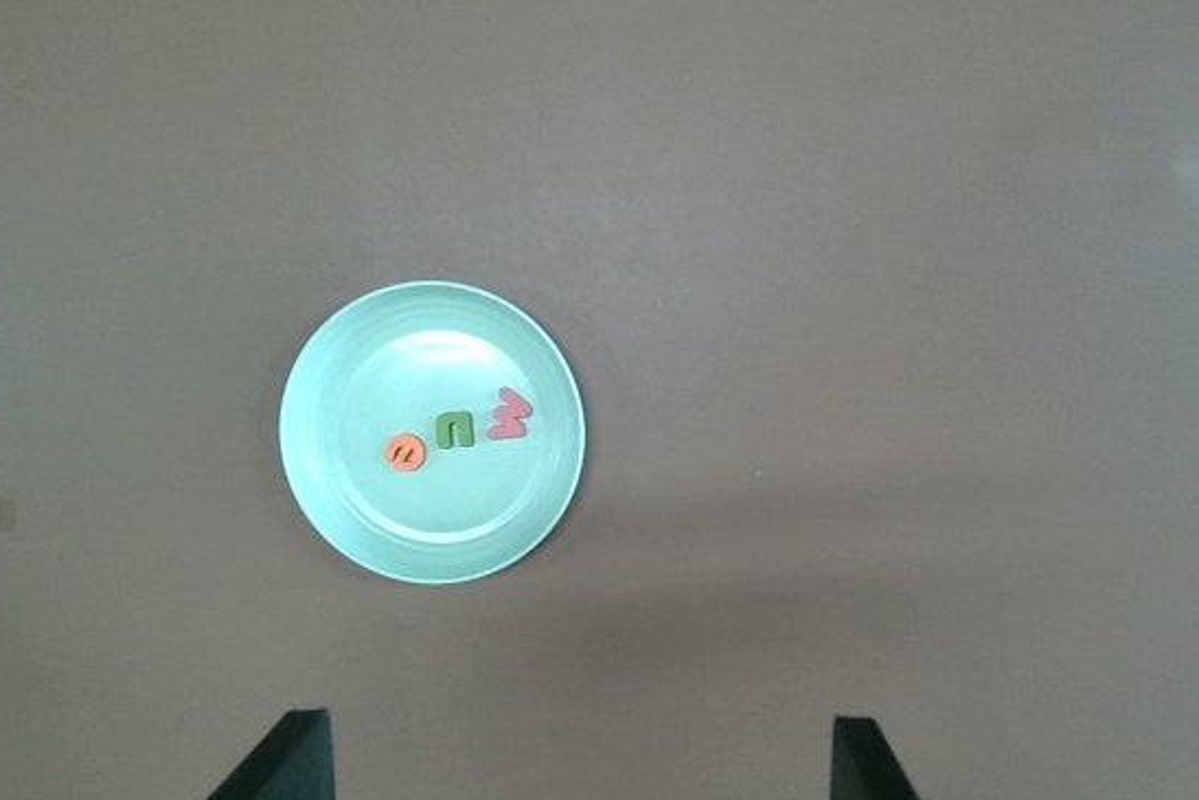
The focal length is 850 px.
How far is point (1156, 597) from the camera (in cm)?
58.7
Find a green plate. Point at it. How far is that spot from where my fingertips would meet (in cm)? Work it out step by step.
Where the fingertips would meet: pixel (589, 733), depth: about 16.4 cm
Green plate: pixel (410, 520), depth: about 57.5 cm
Ahead = object depth - fingertip depth = 57.5 - 16.4 = 41.1 cm
Right of the fingertips: about -14.8 cm
Down from the fingertips: about 0.6 cm
Distance = sqrt(ahead^2 + right^2 + down^2) = sqrt(41.1^2 + (-14.8)^2 + 0.6^2) = 43.7 cm
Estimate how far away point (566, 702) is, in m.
0.59
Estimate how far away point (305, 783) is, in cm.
13.8
